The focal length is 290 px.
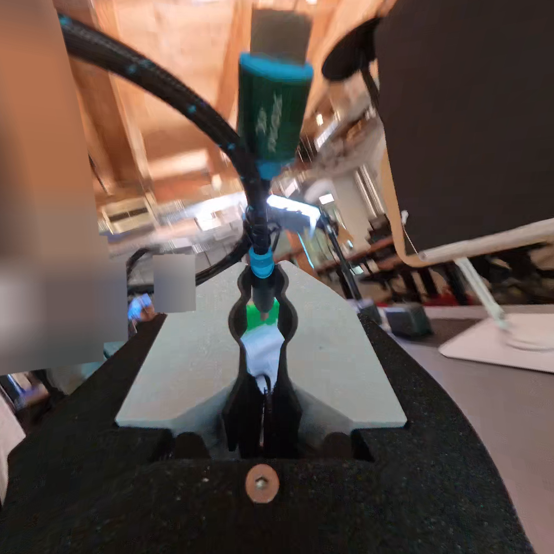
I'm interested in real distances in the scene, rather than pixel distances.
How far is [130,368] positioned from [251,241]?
65mm

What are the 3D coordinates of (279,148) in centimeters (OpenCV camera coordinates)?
(0.0, -3.8, 8.6)

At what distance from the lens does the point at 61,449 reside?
5.6cm

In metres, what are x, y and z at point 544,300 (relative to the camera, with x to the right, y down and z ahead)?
(1.832, 0.162, 2.051)

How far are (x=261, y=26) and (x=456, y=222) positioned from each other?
44.3 cm

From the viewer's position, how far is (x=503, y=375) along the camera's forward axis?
36.5 cm

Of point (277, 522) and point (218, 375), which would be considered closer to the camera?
point (277, 522)

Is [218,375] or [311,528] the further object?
[218,375]

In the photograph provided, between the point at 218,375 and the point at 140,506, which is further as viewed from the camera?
the point at 218,375

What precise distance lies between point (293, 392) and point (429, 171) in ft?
1.64

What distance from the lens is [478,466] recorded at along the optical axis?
57mm

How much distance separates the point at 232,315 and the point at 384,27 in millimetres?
682

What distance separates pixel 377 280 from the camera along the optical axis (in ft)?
10.05

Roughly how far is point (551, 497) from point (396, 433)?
0.843 feet

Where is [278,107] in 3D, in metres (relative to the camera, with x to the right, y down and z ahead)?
(0.000, -0.045, 0.079)

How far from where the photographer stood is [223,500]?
0.05 m

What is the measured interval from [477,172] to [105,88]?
12.583 feet

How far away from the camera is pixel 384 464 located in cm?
5.6

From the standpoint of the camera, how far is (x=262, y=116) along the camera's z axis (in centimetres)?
8.1

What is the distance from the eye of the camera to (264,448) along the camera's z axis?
0.542 feet

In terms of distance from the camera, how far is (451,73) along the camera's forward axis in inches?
16.74
